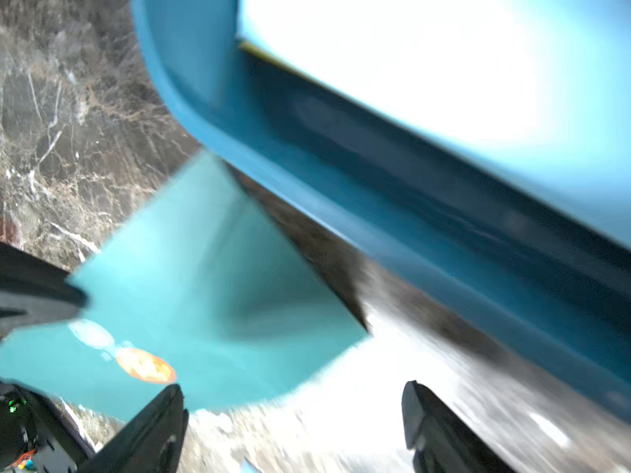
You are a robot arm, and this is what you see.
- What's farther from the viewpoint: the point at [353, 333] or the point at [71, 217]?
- the point at [71, 217]
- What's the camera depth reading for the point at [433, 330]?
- 12.5 cm
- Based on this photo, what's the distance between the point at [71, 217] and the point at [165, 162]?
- 12.0 cm
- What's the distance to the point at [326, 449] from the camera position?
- 15.1 cm
